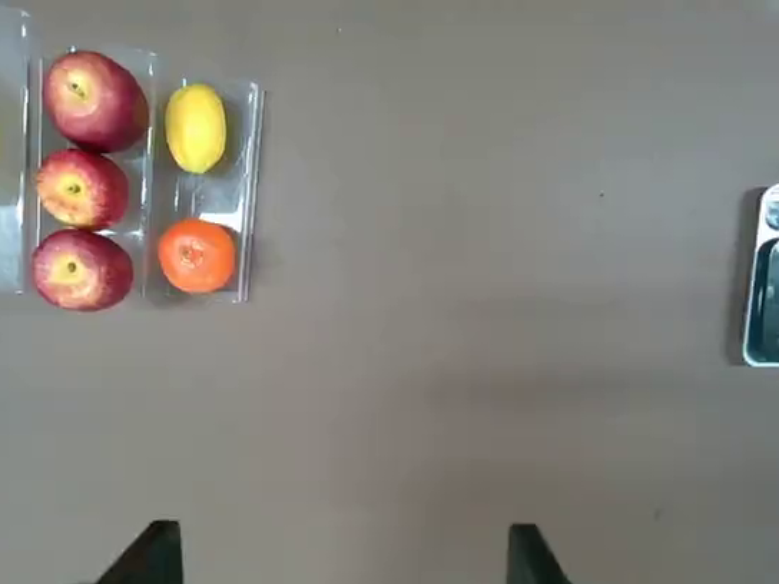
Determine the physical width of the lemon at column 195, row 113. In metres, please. ~0.055 meters
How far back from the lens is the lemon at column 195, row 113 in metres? ~0.526 meters
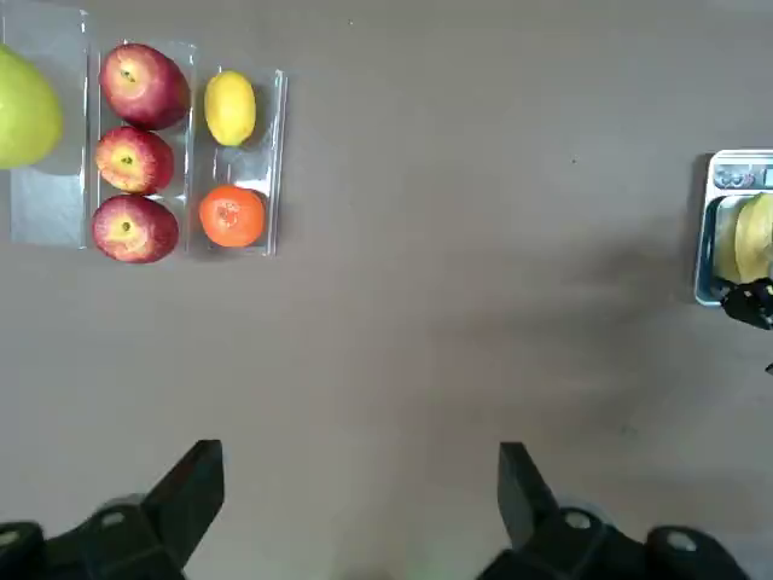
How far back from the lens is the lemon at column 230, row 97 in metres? ~0.525 meters
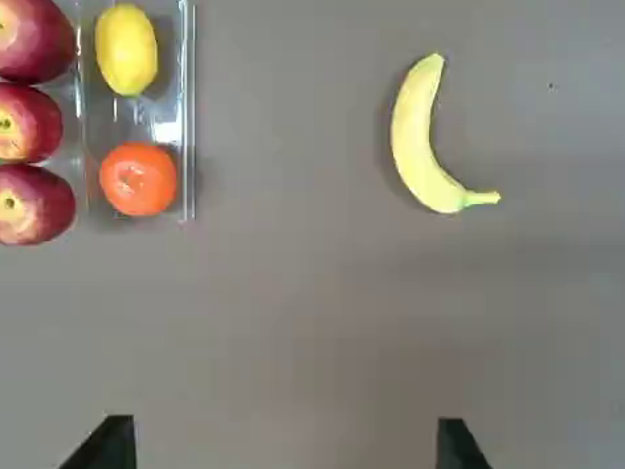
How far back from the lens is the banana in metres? ~0.549 meters
